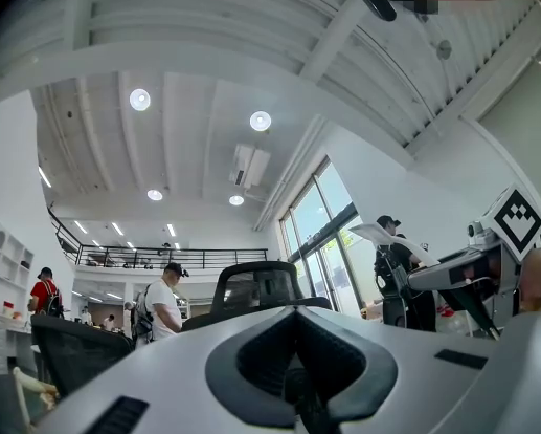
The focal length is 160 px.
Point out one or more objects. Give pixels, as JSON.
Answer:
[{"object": "squeegee blade", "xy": [375, 235]}]

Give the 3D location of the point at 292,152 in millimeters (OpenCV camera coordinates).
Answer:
(609, -1899, 4459)

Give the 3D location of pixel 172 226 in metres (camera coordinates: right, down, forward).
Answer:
(-3.445, 0.301, 5.190)

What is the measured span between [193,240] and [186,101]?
416.3 centimetres

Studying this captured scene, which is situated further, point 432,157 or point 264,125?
point 264,125

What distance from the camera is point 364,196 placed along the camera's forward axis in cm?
255.6

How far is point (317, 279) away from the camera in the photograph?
159.23 inches

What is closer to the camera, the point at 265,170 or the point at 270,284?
the point at 270,284

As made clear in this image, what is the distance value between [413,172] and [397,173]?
0.905ft

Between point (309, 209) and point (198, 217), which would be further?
point (198, 217)

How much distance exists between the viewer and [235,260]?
5.515m

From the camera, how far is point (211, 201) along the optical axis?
601.1cm

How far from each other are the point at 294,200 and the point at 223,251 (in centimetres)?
303.0

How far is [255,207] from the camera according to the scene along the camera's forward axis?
21.004 ft

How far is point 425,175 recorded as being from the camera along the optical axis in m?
1.575

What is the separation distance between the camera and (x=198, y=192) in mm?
5635

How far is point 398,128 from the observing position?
5.125 ft

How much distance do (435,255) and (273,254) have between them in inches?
194.32
